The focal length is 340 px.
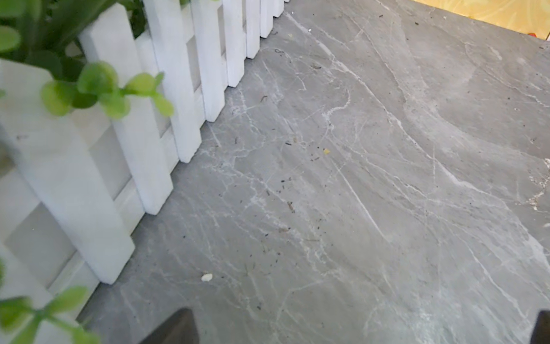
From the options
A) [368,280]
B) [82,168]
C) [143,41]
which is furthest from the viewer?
[368,280]

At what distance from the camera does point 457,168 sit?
240 millimetres

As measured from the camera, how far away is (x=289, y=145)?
24.8 centimetres

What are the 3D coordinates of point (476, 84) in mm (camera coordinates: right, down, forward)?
(200, -81, 301)

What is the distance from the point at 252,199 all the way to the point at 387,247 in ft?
0.288

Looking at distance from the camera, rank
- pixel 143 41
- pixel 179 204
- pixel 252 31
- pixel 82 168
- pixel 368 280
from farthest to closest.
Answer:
pixel 252 31
pixel 179 204
pixel 368 280
pixel 143 41
pixel 82 168

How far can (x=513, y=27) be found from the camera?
397mm

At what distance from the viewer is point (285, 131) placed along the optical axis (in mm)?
256

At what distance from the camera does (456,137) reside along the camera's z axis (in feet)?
0.850

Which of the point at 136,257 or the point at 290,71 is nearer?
the point at 136,257

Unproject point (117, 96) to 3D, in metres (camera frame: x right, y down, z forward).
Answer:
(-0.044, -0.021, 0.112)

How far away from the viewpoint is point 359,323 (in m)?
0.182

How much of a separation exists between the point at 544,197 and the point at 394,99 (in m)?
0.140

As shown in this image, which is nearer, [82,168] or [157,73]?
[82,168]

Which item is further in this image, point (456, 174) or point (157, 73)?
point (456, 174)

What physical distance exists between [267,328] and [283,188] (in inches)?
3.09

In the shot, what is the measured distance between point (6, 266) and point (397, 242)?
17.3 cm

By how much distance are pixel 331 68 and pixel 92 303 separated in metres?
0.226

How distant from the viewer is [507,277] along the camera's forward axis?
19.2cm

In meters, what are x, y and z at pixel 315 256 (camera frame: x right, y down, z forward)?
(0.025, 0.045, 0.202)

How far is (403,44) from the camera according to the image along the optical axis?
0.333 m

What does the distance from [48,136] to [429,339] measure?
184 mm

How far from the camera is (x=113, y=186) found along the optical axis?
177mm
